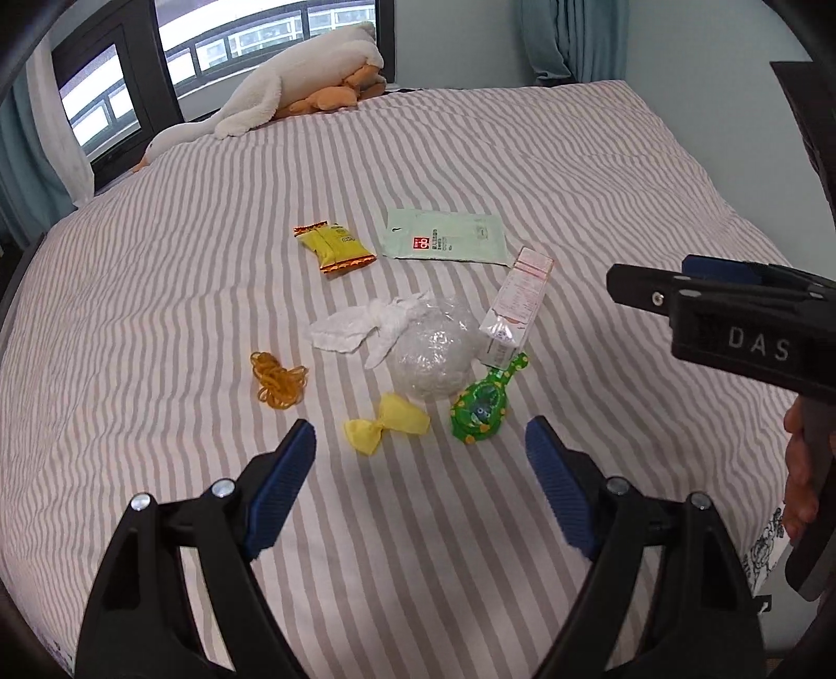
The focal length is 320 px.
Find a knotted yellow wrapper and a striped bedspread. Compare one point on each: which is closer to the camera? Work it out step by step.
Knotted yellow wrapper: at (396, 413), depth ≈ 26.2 cm
Striped bedspread: at (425, 557), depth ≈ 19.3 cm
Compare the depths: 19.3 < 26.2
Closer: striped bedspread
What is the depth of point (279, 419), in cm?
25.9
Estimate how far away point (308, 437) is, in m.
0.108
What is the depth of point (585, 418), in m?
0.261
